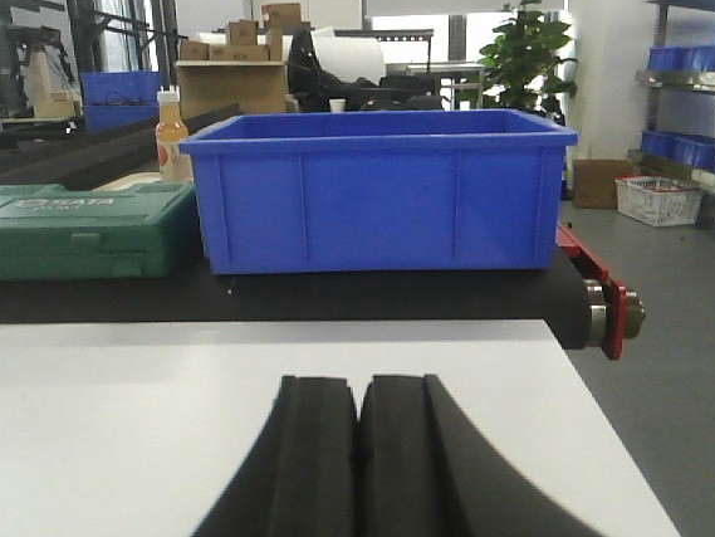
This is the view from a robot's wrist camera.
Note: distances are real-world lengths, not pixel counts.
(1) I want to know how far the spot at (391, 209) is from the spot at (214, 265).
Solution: 239 millimeters
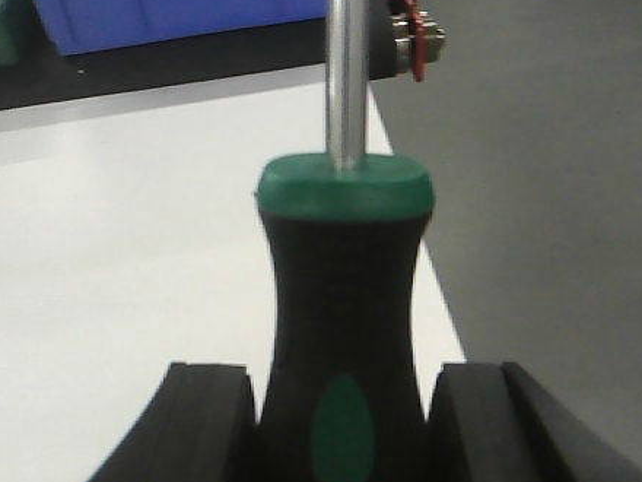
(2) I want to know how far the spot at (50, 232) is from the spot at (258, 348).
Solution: 307 millimeters
